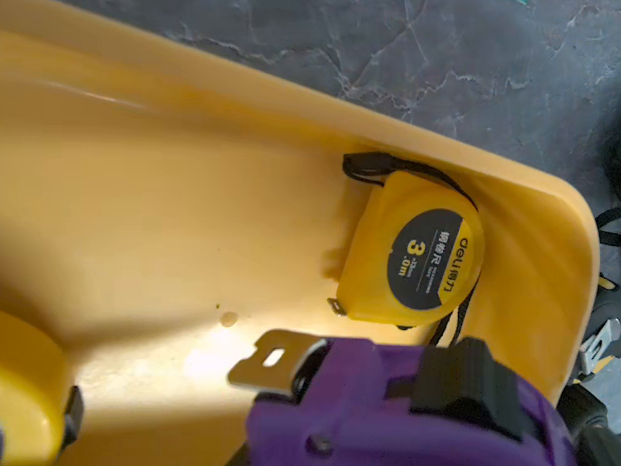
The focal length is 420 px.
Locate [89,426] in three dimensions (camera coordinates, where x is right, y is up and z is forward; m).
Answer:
(-0.070, -0.061, 0.167)

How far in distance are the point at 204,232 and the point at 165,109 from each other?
0.039 metres

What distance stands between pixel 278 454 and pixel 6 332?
90 mm

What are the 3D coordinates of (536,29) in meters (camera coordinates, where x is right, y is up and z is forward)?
(0.104, 0.089, 0.173)

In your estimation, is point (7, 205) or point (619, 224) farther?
point (619, 224)

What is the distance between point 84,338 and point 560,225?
0.168 metres

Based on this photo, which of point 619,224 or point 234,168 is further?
point 619,224

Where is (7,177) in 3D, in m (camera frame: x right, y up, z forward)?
(-0.077, 0.014, 0.137)

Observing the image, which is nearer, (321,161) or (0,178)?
(0,178)

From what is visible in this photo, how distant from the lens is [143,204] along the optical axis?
149 millimetres

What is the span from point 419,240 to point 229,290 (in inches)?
2.84

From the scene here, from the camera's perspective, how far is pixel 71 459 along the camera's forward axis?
0.168 metres

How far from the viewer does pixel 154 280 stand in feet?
0.517

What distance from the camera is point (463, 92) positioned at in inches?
6.75

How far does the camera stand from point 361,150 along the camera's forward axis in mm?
162

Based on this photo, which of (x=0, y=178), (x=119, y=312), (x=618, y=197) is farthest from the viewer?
(x=618, y=197)

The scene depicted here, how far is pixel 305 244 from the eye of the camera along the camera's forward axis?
0.171 metres

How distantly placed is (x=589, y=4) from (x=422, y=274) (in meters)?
0.155

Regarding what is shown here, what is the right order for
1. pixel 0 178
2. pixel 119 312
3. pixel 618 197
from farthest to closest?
pixel 618 197, pixel 119 312, pixel 0 178

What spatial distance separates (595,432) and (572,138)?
0.174 meters

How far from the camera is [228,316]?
170mm

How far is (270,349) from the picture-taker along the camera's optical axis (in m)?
0.095

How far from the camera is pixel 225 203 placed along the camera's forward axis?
0.513 ft
